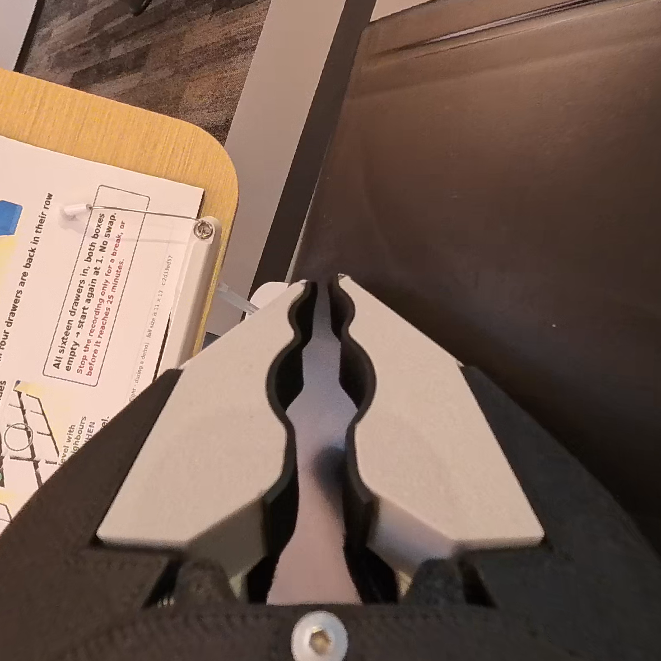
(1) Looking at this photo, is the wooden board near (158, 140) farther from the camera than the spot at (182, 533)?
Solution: yes
